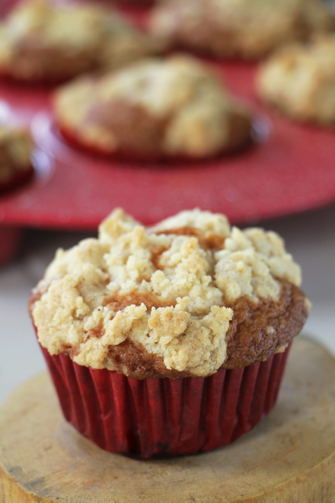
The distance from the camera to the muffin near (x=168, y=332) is 23.4 centimetres.
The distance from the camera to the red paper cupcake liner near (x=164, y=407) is 24.8 centimetres.
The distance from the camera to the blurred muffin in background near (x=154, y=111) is 43.4 centimetres.
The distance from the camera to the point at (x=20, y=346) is 35.6 centimetres.
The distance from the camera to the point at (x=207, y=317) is 23.9 centimetres.
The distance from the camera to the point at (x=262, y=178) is 42.2 centimetres.
